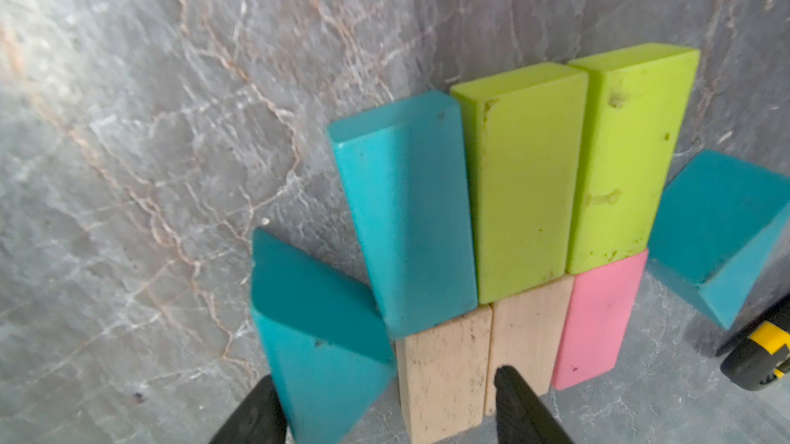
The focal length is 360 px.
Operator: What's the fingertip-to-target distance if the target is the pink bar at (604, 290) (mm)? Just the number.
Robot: 83
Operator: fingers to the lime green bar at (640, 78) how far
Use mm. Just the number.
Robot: 100
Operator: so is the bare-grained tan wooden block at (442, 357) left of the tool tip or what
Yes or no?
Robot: No
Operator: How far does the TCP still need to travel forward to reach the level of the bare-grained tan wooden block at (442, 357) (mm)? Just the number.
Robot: 19
